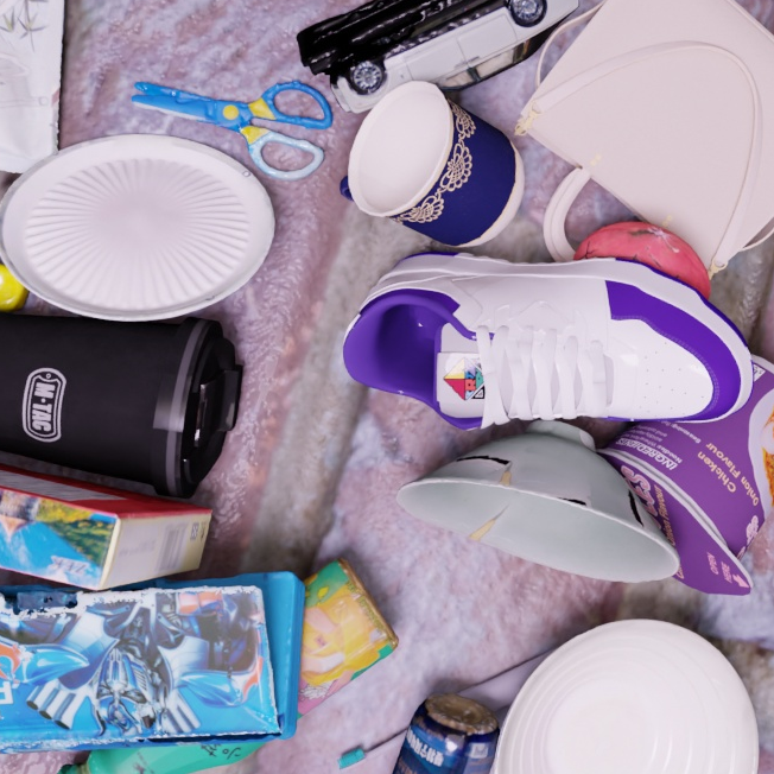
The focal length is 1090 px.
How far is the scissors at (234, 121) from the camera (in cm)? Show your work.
Edges: (132, 102), (328, 101)
Physical size parallel to the image plane: about 12.6 cm
Apparent size = sqrt((328 - 132)^2 + (102 - 101)^2) = 196 px
Distance = focal length * physical size / apparent size = 1090 * 12.6 / 196 = 70.1 cm
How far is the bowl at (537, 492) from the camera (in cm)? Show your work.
Edges: (416, 479), (673, 575)
Physical size parallel to the image plane: about 16.4 cm
Apparent size = sqrt((673 - 416)^2 + (575 - 479)^2) = 274 px
Distance = focal length * physical size / apparent size = 1090 * 16.4 / 274 = 65.2 cm
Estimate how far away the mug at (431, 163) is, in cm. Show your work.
Edges: (355, 136), (520, 202)
Physical size parallel to the image plane: about 11.3 cm
Apparent size = sqrt((520 - 355)^2 + (202 - 136)^2) = 178 px
Distance = focal length * physical size / apparent size = 1090 * 11.3 / 178 = 69.2 cm
